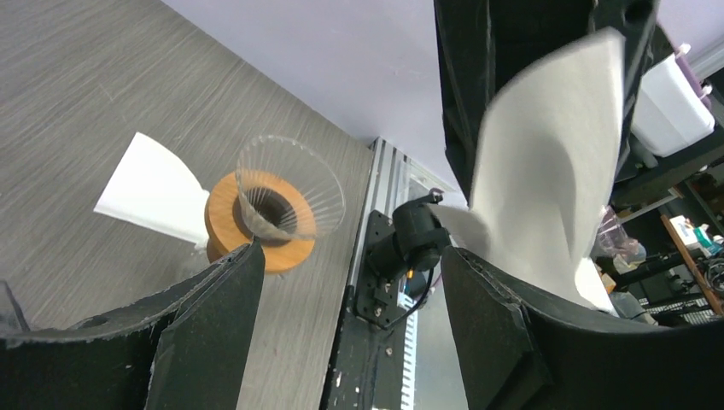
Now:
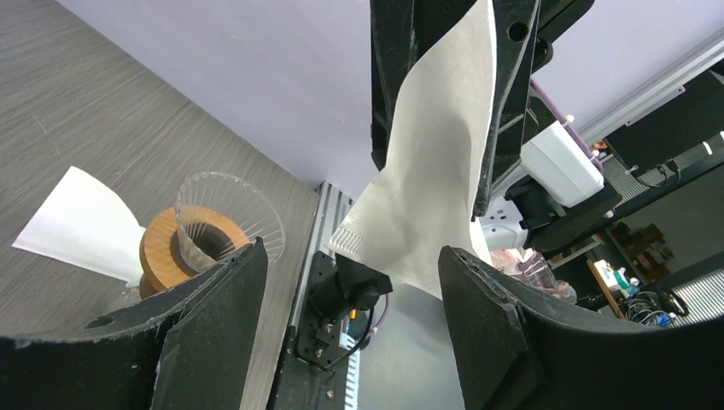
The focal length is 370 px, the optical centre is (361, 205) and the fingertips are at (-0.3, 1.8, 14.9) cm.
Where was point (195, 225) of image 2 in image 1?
[255, 190]
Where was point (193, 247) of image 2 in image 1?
[254, 214]
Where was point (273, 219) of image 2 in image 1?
[332, 183]
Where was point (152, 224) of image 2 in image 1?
[214, 190]
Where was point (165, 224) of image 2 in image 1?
[226, 189]
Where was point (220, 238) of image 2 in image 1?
[280, 203]
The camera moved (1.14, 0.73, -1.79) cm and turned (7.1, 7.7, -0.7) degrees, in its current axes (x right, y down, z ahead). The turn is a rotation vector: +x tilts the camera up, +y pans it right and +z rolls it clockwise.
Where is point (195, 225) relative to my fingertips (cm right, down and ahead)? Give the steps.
Match in image 1: (255, 190)
Lens distortion: small, but the parallax is too slight for a reliable depth
Depth by eye: about 32.6 cm
Right of the camera: about -14.8 cm
Down from the camera: about 1.8 cm
Offset = (right, down, depth) - fingertips = (-14.8, 1.8, 32.6) - (-0.3, 1.8, 14.9) = (-14.5, 0.0, 17.7) cm
Would the fingertips close on that exact spot? no
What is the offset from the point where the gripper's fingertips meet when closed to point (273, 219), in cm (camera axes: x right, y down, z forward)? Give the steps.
Match in image 1: (332, 183)
Lens distortion: small
Without the rotation = (332, 183) rotated by (-7.1, -7.7, 0.7) degrees = (281, 228)
Parallax in y = 228 - 219 = 9 px, too small to triangulate
Depth by eye: about 33.9 cm
Right of the camera = (x - centre x) * depth / focal length = (273 - 361) * 33.9 / 370 = -8.1 cm
Down from the camera = (y - centre y) * depth / focal length = (219 - 205) * 33.9 / 370 = 1.3 cm
Offset = (right, down, depth) - fingertips = (-8.1, 1.3, 33.9) - (-0.3, 1.8, 14.9) = (-7.8, -0.5, 19.0) cm
Would the fingertips close on that exact spot? no
